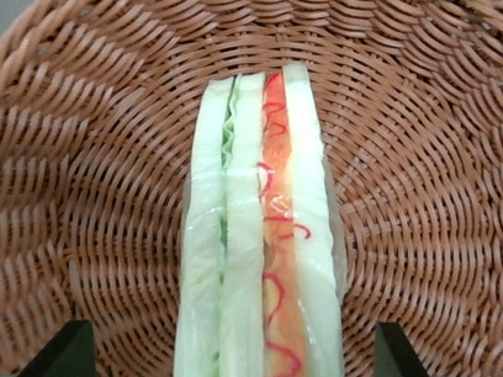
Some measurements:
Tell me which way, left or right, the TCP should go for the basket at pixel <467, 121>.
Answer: The basket at pixel <467, 121> lies to the gripper's right.
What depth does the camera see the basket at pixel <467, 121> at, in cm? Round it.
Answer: As far as I can tell, the basket at pixel <467, 121> is 23 cm from the camera.
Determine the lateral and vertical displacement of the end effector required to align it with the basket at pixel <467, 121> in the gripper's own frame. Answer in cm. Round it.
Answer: In the gripper's frame, pointing the fingers straight at the basket at pixel <467, 121> calls for a shift of 11 cm to the right and 7 cm up.
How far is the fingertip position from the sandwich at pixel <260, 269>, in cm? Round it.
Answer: Right now, the sandwich at pixel <260, 269> is 3 cm from the gripper tips.
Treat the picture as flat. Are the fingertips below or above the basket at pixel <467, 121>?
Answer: In the picture, the fingertips are below the basket at pixel <467, 121>.
